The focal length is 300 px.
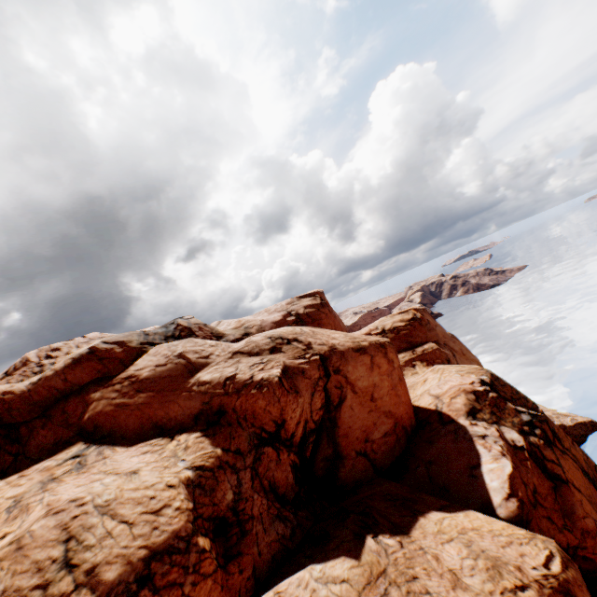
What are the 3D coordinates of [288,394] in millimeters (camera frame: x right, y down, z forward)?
(-616, 6016, 18781)

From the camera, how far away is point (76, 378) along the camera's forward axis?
20297mm

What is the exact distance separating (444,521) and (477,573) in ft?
8.13

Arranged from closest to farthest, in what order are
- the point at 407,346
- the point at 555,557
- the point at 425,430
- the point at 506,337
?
the point at 555,557, the point at 425,430, the point at 407,346, the point at 506,337

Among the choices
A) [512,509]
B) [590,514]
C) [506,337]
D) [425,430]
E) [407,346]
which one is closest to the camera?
[512,509]

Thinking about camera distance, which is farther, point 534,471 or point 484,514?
point 534,471

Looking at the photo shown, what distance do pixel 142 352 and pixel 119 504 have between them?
12836 mm

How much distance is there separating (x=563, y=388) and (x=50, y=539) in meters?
58.1

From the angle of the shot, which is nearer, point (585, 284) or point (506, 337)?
point (506, 337)

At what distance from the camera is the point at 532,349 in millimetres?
58875

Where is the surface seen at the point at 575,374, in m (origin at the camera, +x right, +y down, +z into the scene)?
(42.19, 11.60, 45.53)

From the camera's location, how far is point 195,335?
2508 centimetres

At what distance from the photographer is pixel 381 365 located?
24.5 meters

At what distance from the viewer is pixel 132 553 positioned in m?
9.70

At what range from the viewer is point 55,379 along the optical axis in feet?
65.4

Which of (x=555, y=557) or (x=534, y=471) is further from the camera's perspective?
(x=534, y=471)

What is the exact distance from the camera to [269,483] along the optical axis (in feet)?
52.9

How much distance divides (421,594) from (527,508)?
29.2 ft

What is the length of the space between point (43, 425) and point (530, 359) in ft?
228

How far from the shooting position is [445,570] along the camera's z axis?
11992 mm

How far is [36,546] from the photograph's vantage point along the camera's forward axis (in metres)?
9.34

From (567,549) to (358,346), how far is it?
15.8 metres

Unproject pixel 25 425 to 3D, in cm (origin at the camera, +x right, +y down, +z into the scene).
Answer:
(-1625, 758, 1778)
